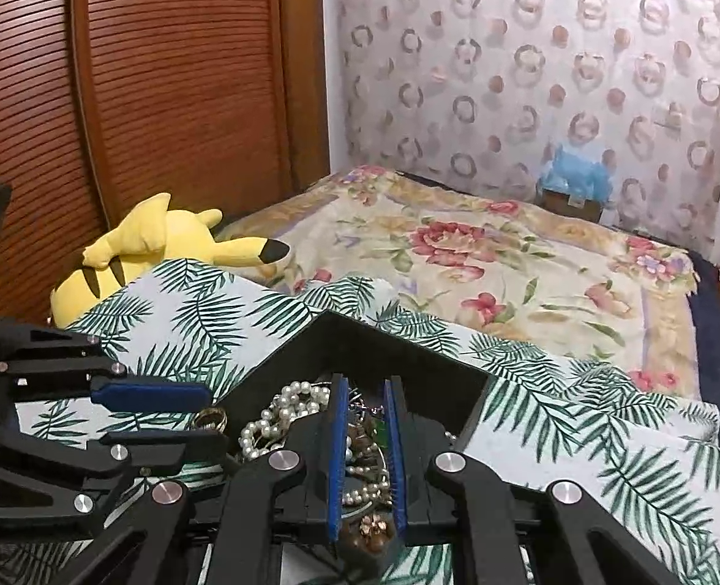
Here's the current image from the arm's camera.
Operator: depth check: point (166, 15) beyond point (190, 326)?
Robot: Yes.
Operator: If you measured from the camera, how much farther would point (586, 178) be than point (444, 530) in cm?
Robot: 148.2 cm.
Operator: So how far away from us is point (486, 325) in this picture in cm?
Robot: 75.9 cm.
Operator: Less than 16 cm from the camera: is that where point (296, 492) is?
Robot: Yes.
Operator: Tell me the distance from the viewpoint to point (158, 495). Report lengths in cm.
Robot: 6.3 cm.
